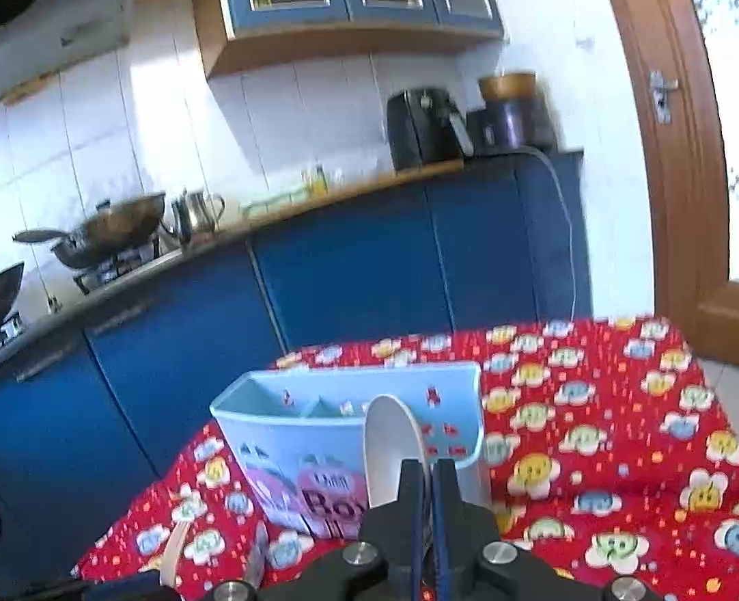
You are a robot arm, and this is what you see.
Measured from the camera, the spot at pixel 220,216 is 119.5 cm away.
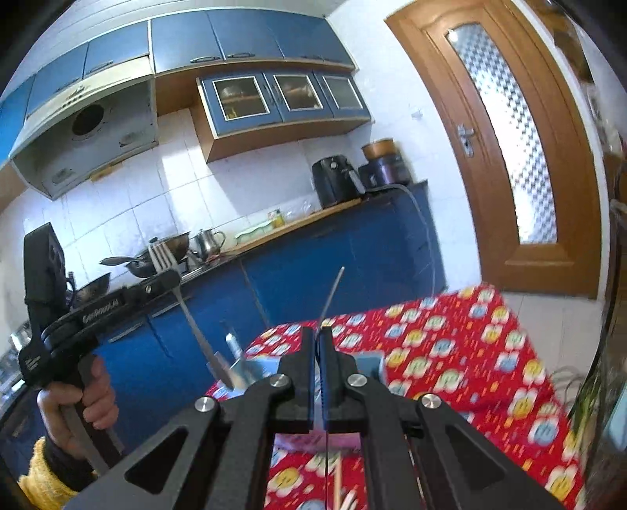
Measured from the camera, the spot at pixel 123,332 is 58.1 cm away.
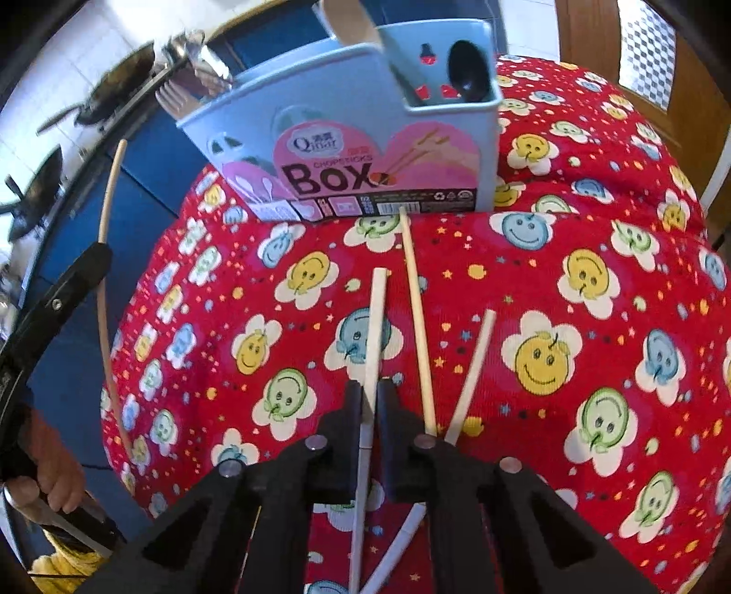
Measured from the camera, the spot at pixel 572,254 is 11.5 cm away.
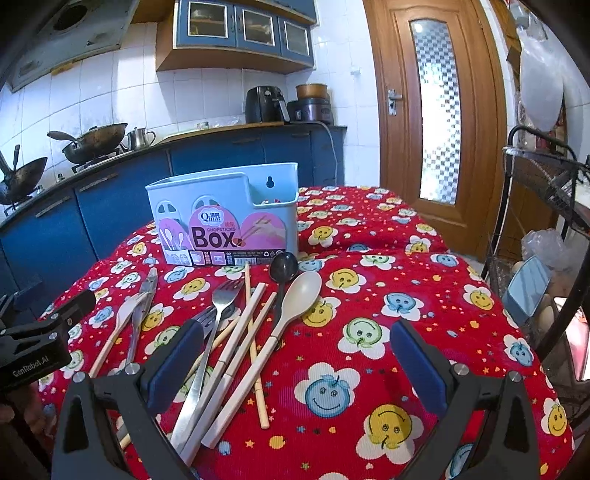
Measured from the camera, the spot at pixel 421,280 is 19.8 cm away.
